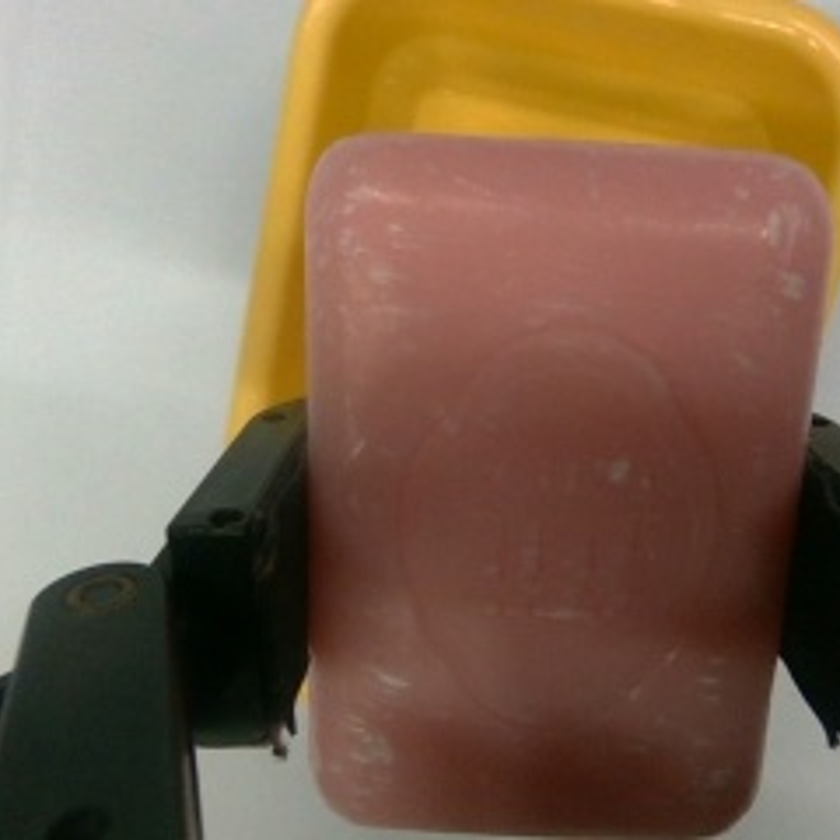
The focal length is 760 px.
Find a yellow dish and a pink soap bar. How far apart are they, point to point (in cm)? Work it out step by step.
Yellow dish: at (733, 75), depth ~ 12.2 cm
Pink soap bar: at (568, 288), depth ~ 6.2 cm
Difference across the image ~ 5.7 cm
Depth difference = 12.2 - 6.2 = 6.0 cm
Total distance = sqrt(difference across the image**2 + depth difference**2) = sqrt(5.7**2 + 6.0**2) = 8.3 cm
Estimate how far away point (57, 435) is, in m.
0.163
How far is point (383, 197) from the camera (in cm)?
6.3
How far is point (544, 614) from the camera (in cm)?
7.0
